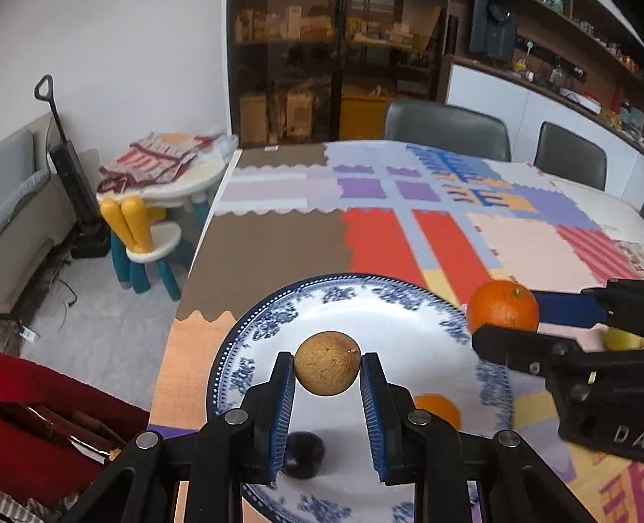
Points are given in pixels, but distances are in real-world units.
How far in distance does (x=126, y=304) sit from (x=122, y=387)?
433 mm

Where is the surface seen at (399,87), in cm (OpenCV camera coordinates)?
(32.9, -76.3, 111.6)

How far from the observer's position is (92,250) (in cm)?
139.0

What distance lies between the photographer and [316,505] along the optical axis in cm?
12.7

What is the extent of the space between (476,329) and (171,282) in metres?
1.28

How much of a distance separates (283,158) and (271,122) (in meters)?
0.81

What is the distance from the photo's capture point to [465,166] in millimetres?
562

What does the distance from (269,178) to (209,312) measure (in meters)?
0.27

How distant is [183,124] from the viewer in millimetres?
1328

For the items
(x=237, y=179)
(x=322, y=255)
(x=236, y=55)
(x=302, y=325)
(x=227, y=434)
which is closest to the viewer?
(x=227, y=434)

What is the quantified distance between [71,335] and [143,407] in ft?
1.96

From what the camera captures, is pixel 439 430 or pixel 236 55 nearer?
pixel 439 430

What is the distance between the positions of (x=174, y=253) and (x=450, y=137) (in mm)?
1250

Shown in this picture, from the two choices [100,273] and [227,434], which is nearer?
[227,434]

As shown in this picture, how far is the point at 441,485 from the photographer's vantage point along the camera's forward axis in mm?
46

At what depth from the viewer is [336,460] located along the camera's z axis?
155 mm

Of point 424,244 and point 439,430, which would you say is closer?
point 439,430

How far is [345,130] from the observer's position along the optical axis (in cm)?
114.2

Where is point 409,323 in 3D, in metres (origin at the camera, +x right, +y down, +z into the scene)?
(0.073, 0.051, 0.239)

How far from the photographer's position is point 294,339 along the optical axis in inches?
8.83

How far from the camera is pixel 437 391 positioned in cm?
19.2

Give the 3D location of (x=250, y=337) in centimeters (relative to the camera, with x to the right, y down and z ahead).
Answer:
(-5.4, 5.6, 21.6)

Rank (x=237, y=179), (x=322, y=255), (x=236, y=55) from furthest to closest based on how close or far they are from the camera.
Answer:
(x=236, y=55) → (x=237, y=179) → (x=322, y=255)
